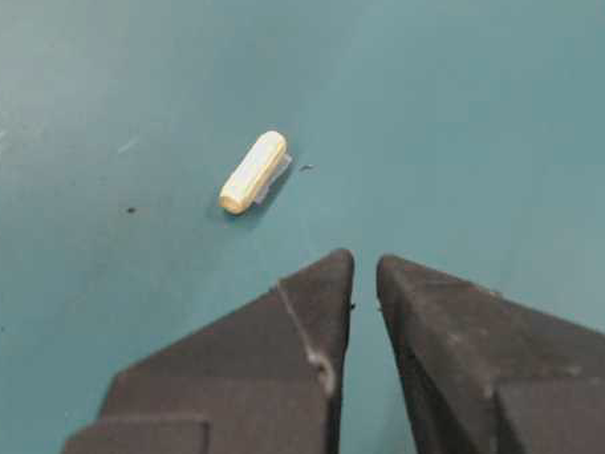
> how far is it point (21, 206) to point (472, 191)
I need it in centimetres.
The segment joining point (21, 206) and point (472, 191) has a length of 11.4 centimetres.
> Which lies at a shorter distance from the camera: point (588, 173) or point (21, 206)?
Weighing point (588, 173) against point (21, 206) for camera distance, the nearer is point (21, 206).
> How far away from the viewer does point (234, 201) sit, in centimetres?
From where the picture was taken, point (234, 201) is about 20.7 centimetres away.
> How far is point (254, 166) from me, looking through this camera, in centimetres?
Judging by eye, point (254, 166) is 21.3 centimetres from the camera.
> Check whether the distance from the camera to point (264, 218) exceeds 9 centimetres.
Yes
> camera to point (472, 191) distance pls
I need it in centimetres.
From the viewpoint of this photo, point (472, 191) is 22.8 centimetres away.
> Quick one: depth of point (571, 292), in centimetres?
Relative to the camera, point (571, 292) sits at a depth of 21.4 centimetres.
